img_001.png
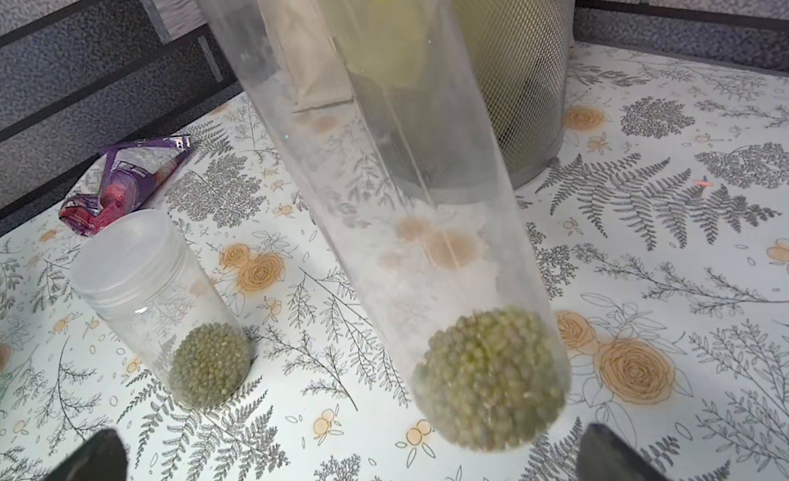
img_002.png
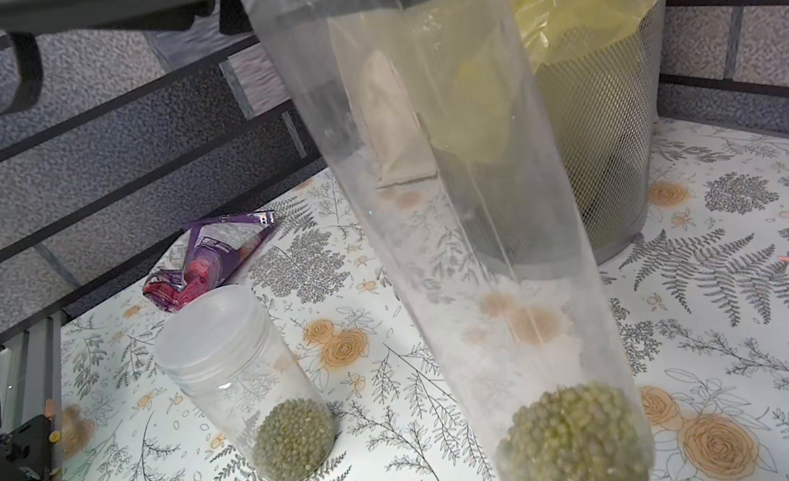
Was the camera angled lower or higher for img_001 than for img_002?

Lower.

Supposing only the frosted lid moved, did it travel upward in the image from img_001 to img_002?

No.

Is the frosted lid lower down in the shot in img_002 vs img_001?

Yes.

